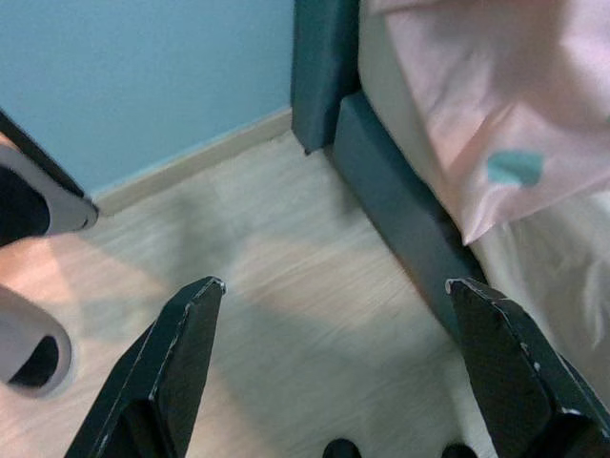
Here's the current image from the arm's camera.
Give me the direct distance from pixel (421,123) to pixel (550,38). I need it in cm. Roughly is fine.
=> 15
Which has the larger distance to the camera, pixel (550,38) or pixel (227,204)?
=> pixel (227,204)
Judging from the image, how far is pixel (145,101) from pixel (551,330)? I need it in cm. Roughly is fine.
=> 65
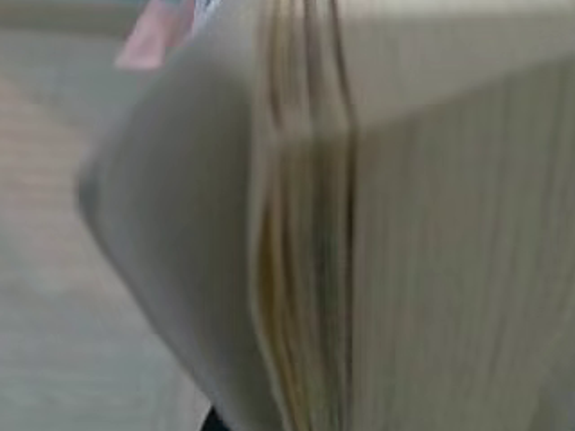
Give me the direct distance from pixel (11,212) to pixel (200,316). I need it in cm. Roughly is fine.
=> 93
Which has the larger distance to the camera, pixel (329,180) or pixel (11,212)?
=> pixel (11,212)
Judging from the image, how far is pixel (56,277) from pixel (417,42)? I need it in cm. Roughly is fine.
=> 89
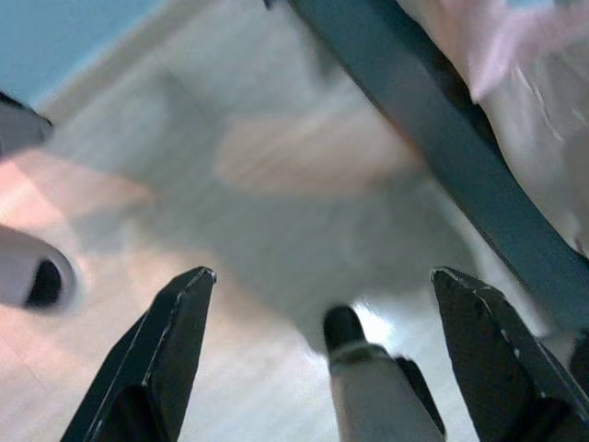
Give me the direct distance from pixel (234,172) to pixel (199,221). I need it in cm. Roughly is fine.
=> 11
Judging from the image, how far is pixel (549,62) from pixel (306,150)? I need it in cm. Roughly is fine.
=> 42
